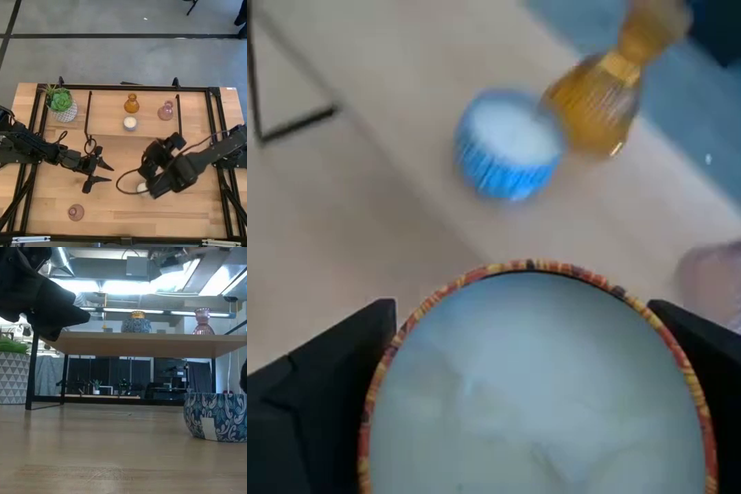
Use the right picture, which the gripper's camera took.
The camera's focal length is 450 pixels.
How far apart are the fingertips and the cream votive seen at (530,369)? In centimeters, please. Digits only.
3.0
